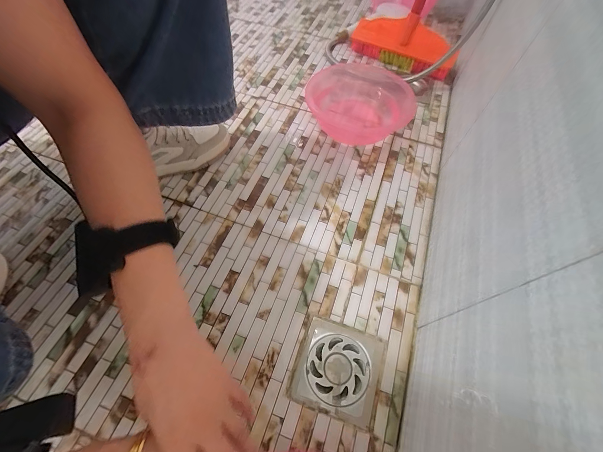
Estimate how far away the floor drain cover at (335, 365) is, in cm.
33.7
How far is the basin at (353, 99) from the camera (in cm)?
55.0
